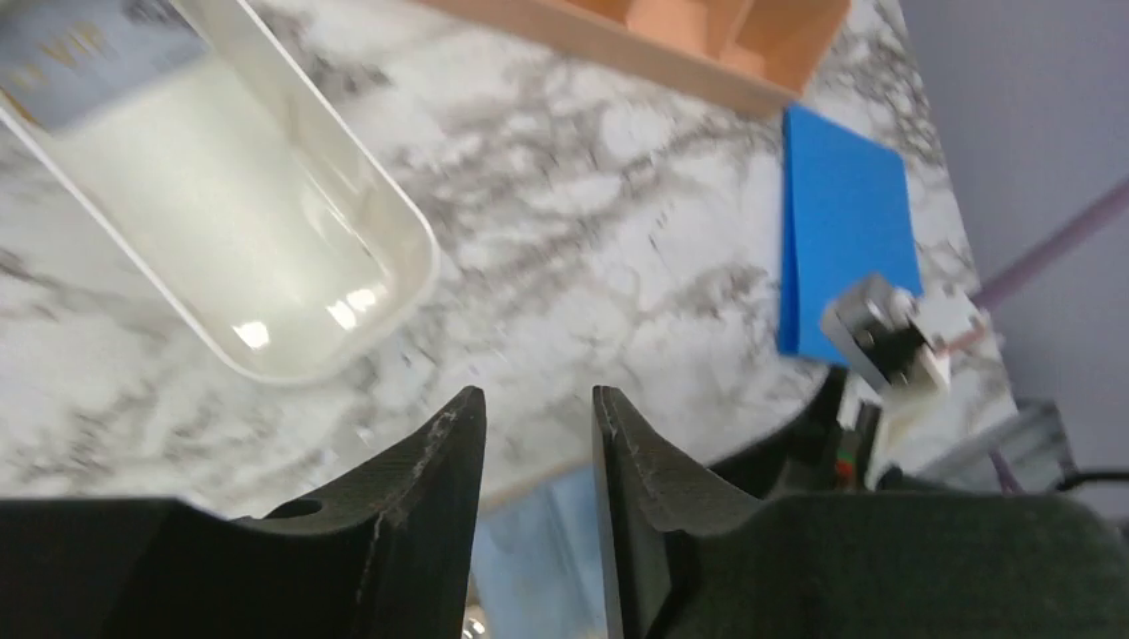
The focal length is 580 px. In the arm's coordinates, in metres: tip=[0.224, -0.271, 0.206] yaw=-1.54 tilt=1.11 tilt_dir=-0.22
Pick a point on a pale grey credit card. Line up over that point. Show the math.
Pale grey credit card: pixel (88, 49)
Going straight down, the gripper lands at: (395, 417)
Error right in the picture: about -0.156 m
Error up in the picture: about 0.177 m
Picture right, in the arm's axes = (cos(yaw), sin(yaw)) = (cos(-1.54), sin(-1.54)) = (0.031, -1.000)
Picture up, in the arm's axes = (-sin(yaw), cos(yaw)) = (1.000, 0.031)
Move = error right * picture right + error up * picture up = -0.156 * (0.031, -1.000) + 0.177 * (1.000, 0.031) = (0.172, 0.161) m
New position = tip + move = (0.224, -0.271) + (0.172, 0.161) = (0.396, -0.110) m
Distance to move = sqrt(0.172^2 + 0.161^2) = 0.236 m
Lined up already (within 0.02 m)? 0.236 >= 0.02, so no
